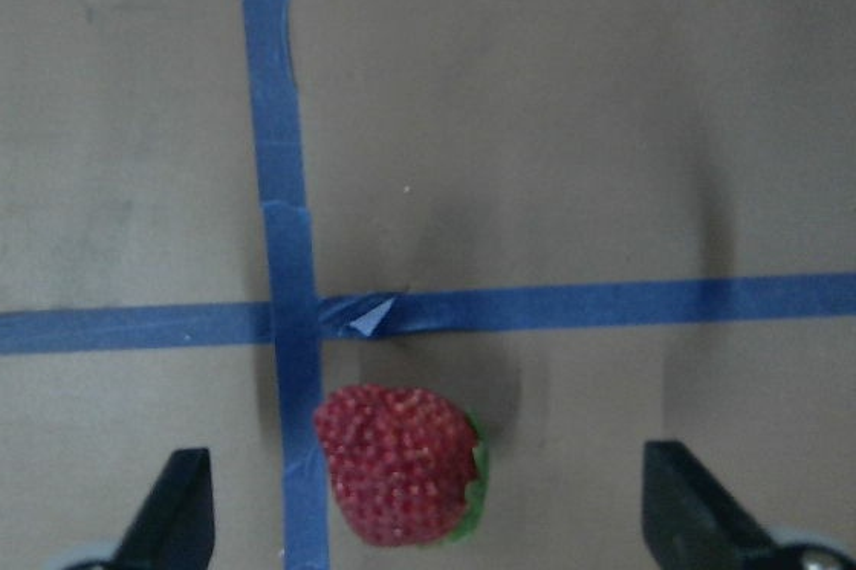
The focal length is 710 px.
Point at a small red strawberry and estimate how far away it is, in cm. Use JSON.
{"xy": [405, 454], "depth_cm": 13.8}
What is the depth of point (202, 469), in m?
0.138
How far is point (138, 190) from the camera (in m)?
0.155
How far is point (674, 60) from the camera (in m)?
0.148
